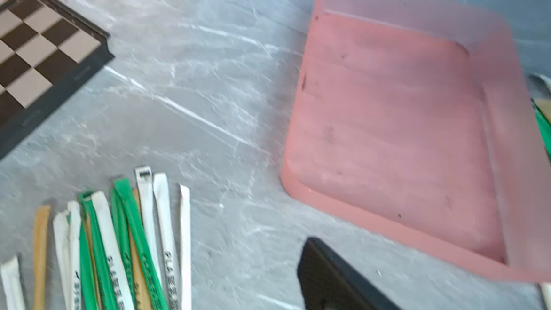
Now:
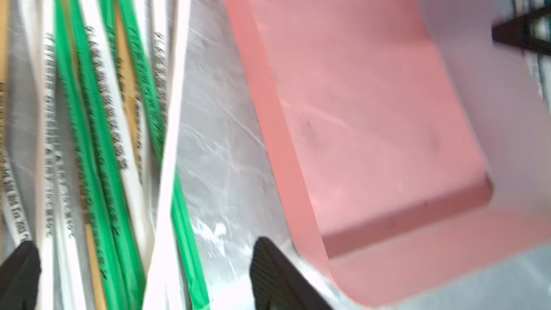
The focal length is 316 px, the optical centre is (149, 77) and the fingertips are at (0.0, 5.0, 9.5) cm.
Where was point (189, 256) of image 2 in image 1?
out of view
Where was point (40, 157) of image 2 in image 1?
out of view
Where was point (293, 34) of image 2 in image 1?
[290, 230]
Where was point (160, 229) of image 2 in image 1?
out of view
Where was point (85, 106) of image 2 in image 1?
out of view
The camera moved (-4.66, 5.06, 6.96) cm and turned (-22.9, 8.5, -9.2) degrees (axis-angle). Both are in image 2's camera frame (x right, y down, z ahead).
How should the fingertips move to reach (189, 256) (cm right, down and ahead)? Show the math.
Match in image 1: out of view, so can't triangulate
Depth by eye ~ 18.7 cm
Right of the camera ~ 2.4 cm
Down from the camera ~ 9.9 cm
Offset = (right, down, depth) - fingertips = (2.4, 9.9, 18.7) - (0.0, 5.0, 9.5) = (2.4, 4.9, 9.2) cm
Would the fingertips close on that exact spot? no
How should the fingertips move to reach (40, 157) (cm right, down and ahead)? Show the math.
Match in image 1: out of view, so can't triangulate
Depth by eye ~ 18.9 cm
Right of the camera ~ -6.5 cm
Down from the camera ~ 4.5 cm
Offset = (right, down, depth) - fingertips = (-6.5, 4.5, 18.9) - (0.0, 5.0, 9.5) = (-6.5, -0.5, 9.4) cm
Would the fingertips close on that exact spot? no
